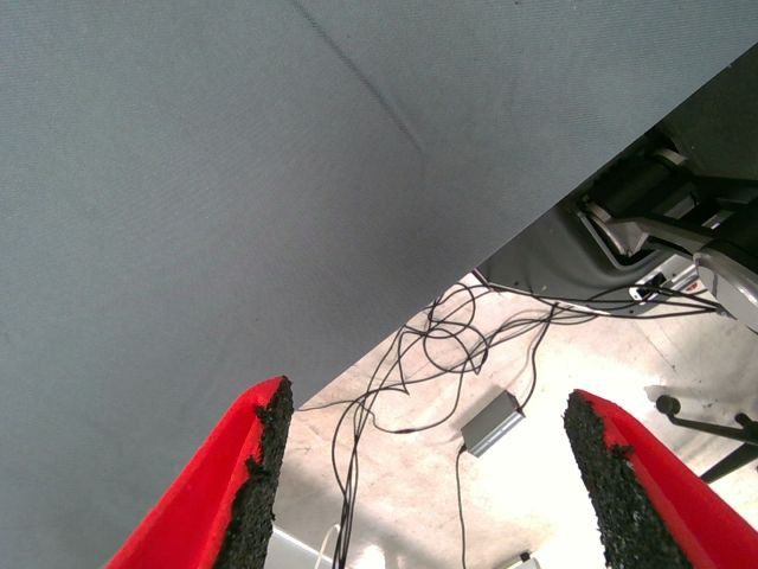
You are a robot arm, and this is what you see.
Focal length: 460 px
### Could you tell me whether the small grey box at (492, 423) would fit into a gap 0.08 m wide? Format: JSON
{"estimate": false}

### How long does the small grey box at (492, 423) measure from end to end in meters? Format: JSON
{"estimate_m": 0.23}

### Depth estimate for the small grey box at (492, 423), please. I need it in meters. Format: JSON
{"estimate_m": 1.44}

